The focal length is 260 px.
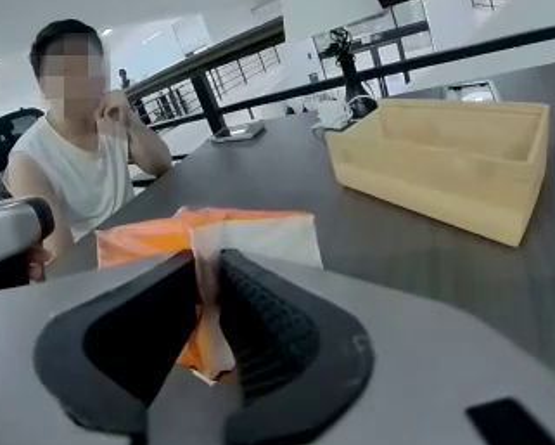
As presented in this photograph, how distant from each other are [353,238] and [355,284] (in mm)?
208

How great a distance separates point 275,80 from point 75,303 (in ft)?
23.369

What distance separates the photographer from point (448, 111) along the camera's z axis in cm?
28.6

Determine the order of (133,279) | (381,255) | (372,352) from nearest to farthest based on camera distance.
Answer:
(372,352) < (133,279) < (381,255)

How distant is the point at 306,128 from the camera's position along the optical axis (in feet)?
1.904

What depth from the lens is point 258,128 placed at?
2.164 ft

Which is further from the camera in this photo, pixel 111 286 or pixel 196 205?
pixel 196 205

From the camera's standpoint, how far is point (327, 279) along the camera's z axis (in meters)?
0.098

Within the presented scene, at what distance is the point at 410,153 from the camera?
24.6cm

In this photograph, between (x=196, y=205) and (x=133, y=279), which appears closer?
(x=133, y=279)

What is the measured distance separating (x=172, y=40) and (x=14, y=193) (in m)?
6.059

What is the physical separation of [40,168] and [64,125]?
0.439ft

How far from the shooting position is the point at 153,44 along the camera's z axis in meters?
4.478

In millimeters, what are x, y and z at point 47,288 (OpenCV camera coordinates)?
(-67, 26, 65)

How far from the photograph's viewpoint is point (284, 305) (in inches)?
3.32

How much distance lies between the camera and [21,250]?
0.104 metres

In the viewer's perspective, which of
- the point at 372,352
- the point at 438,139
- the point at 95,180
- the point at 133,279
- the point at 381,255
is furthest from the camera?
the point at 95,180

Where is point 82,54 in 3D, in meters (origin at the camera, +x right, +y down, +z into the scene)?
(-0.454, -0.369, 0.411)

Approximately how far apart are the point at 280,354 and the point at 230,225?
0.174ft

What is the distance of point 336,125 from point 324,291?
48.4cm

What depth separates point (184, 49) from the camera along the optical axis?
4.812 meters

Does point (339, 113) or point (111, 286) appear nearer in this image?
point (111, 286)

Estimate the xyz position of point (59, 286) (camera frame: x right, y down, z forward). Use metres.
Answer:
(-0.065, 0.025, 0.067)
